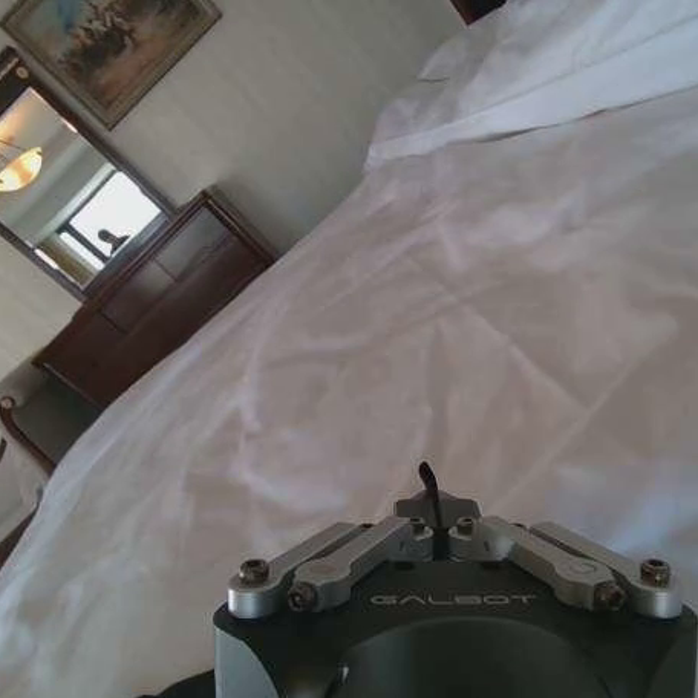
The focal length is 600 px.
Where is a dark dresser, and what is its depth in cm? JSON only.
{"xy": [204, 256], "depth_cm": 282.0}
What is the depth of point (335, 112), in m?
3.160
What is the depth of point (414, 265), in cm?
63.7
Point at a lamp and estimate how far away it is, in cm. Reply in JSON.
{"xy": [17, 172], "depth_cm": 291.6}
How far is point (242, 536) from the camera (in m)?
0.478
